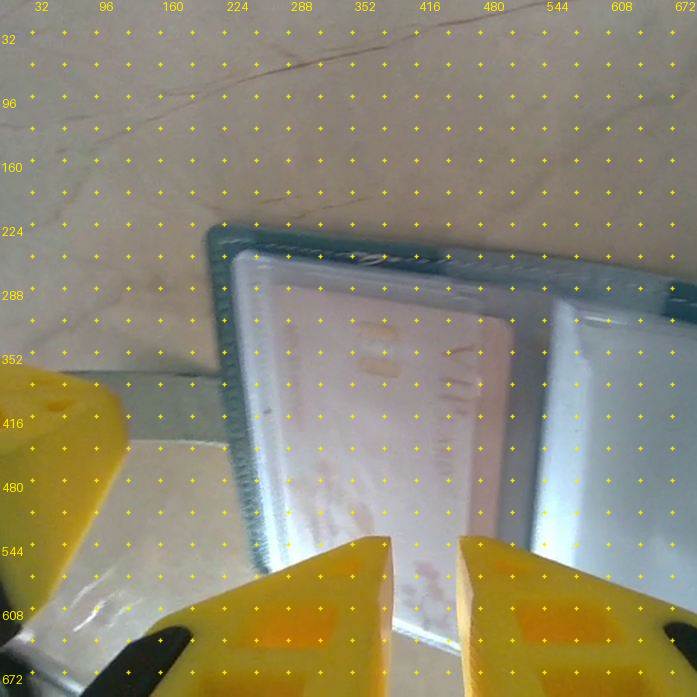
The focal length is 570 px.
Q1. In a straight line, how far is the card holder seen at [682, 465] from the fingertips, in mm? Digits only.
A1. 49

